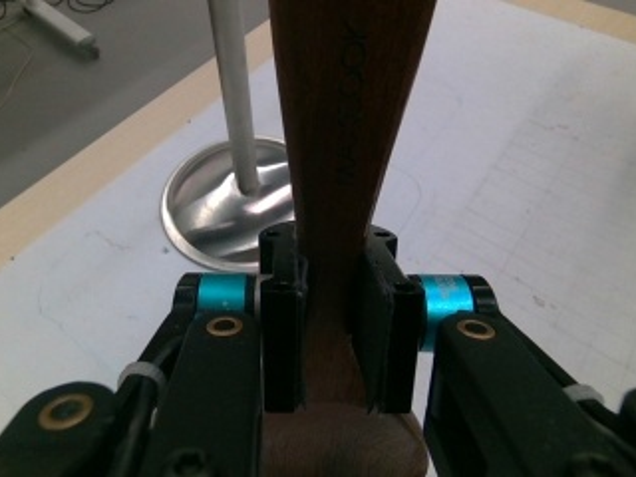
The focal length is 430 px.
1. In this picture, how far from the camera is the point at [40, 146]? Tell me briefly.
Approximately 124.1 centimeters.
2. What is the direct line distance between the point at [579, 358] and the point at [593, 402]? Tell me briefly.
Roughly 28.6 centimeters.
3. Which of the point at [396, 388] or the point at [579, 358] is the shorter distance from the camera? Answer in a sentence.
I'd say the point at [396, 388].
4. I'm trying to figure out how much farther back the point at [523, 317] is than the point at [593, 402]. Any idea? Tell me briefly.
Something like 25.8 centimeters.
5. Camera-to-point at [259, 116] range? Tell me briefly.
42.7 centimeters or so.
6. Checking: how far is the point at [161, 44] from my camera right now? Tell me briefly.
Close to 154.2 centimeters.
